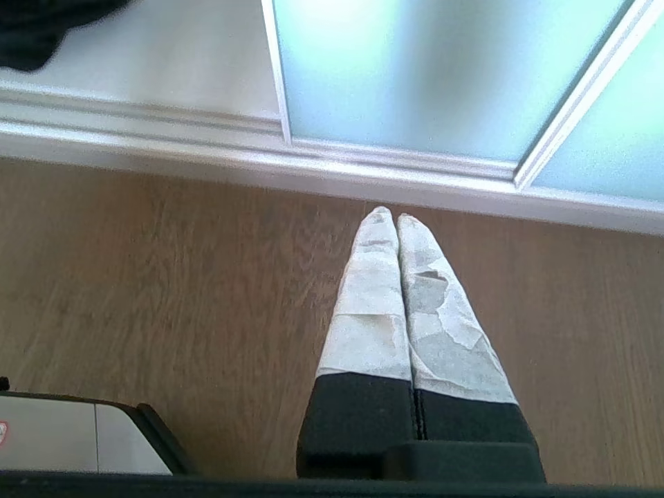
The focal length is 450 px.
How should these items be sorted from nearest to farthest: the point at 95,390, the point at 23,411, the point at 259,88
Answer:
1. the point at 23,411
2. the point at 95,390
3. the point at 259,88

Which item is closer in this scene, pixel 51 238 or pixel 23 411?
pixel 23 411

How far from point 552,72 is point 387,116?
0.781ft

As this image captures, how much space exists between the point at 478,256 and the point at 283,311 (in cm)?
35.8

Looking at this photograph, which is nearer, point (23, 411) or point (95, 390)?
point (23, 411)

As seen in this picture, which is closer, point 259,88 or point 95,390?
point 95,390

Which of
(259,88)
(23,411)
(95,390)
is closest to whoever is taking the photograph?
(23,411)

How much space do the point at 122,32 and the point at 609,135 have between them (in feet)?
2.902

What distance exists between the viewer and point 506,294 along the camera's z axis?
29.97 inches

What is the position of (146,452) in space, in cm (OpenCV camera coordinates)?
(-17.7, 19.5, 43.2)

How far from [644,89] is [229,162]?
0.620 meters

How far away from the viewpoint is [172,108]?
2.676 feet

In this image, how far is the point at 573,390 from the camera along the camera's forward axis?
0.705m

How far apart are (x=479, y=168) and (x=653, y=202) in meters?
0.301

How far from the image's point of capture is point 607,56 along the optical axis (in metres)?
0.500

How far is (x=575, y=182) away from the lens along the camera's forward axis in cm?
71.6

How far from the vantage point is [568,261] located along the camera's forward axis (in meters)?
0.786

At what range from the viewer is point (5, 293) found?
2.477 feet

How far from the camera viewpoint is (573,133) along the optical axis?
2.013ft

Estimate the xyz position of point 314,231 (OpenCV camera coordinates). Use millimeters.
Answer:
(-30, -31, 802)

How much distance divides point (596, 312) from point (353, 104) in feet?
1.794

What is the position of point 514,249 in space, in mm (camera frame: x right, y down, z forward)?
(332, 1, 793)

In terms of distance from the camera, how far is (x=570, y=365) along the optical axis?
0.720 meters
